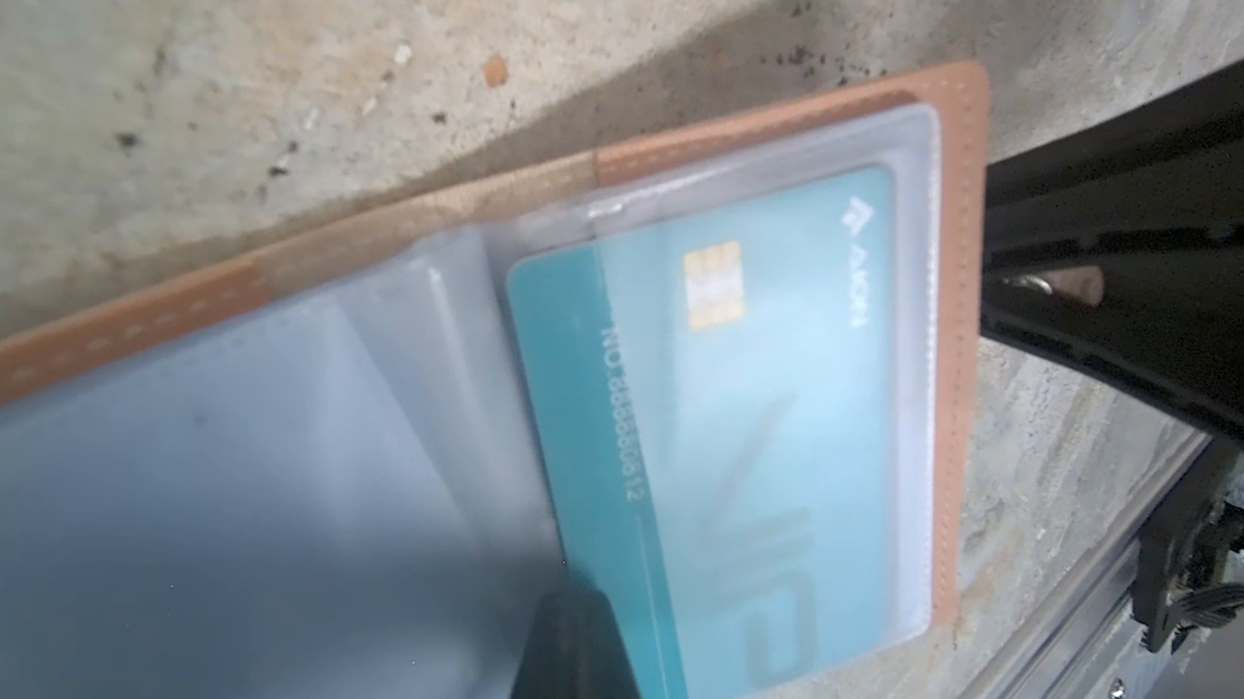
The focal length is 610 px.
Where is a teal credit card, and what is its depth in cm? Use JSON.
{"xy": [704, 341], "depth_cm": 8.9}
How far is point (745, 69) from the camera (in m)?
0.103
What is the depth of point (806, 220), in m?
0.088
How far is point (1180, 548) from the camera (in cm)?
27.7
